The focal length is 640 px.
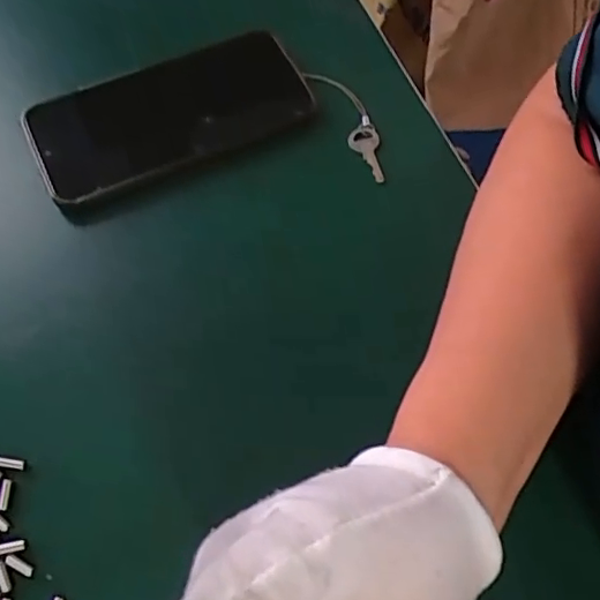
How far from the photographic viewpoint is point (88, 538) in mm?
281

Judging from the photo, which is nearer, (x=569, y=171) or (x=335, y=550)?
(x=335, y=550)

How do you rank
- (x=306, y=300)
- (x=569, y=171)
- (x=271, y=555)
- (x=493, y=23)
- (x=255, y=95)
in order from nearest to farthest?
(x=271, y=555), (x=569, y=171), (x=306, y=300), (x=255, y=95), (x=493, y=23)

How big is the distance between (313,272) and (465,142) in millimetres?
771

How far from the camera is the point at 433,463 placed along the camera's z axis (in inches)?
7.86

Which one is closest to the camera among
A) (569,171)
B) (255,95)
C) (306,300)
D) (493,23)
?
(569,171)

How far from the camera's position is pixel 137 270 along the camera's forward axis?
0.34 metres

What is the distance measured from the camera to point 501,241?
27.9cm

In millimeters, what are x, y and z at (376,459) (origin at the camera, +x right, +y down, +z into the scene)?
(25, 52, 208)

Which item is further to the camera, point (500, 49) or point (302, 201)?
point (500, 49)

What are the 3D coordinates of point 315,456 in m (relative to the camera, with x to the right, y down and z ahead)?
(0.007, 0.073, 0.299)

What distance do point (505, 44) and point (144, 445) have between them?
820mm

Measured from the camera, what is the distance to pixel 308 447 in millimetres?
300

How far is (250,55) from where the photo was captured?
385mm

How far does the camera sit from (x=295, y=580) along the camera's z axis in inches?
6.20

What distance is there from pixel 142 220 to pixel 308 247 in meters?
0.09

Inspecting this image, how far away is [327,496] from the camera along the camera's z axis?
0.18m

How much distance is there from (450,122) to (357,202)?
0.71 m

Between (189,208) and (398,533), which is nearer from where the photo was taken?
(398,533)

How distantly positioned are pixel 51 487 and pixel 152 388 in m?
0.06

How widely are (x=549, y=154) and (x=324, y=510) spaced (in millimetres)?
199

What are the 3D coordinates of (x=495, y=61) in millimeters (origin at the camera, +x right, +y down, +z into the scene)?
(281, -343, 926)

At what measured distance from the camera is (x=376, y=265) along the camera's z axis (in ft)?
1.15
